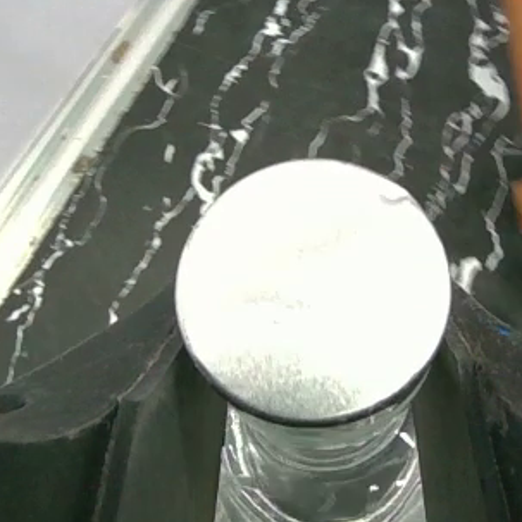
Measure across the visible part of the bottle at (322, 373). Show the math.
True size ≈ 2.6 cm
Endpoints: (204, 373), (422, 373)
Size in pixels = 422 - 204 = 218 px
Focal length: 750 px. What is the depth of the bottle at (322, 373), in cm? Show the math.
Depth = focal length * true size / size in pixels = 750 * 2.6 / 218 = 8.9 cm
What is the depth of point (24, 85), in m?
0.421
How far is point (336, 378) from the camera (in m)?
0.087
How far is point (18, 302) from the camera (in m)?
0.376
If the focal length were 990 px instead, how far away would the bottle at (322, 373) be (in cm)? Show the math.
Depth = focal length * true size / size in pixels = 990 * 2.6 / 218 = 11.8 cm
